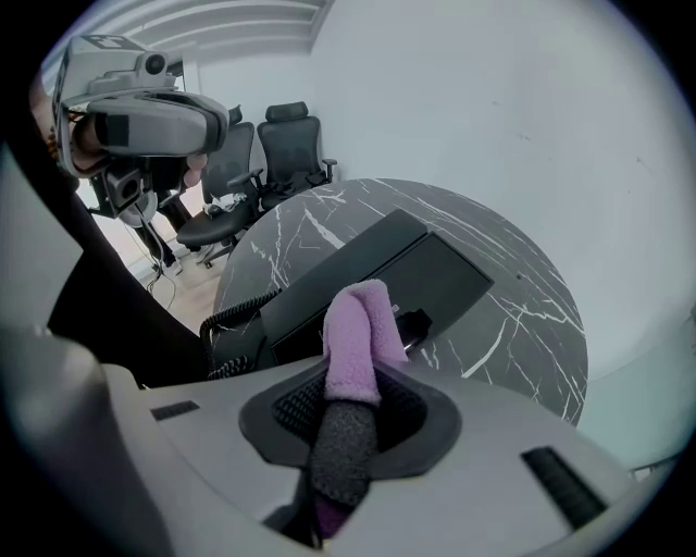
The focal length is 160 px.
- Determine whether the purple cloth at 359,331 is located at a distance greater than 5.2 cm from the camera. True or false?
= true
- Determine whether the spot at pixel 308,149 is located at a distance greater than 61 cm from the camera. True or false?
= true
- Determine whether the black desk phone at 413,272 is located at a distance greater than 30 cm from the camera. True or false?
= false
- Determine whether the spot at pixel 463,351 is located at a distance greater than 9 cm from the camera. True or false?
= true
- Determine whether the spot at pixel 270,379 is located at a distance greater than 3.6 cm from the camera. True or false?
= true
- Determine whether the spot at pixel 430,243 is located at a distance greater than 9.1 cm from the camera. True or false?
= true
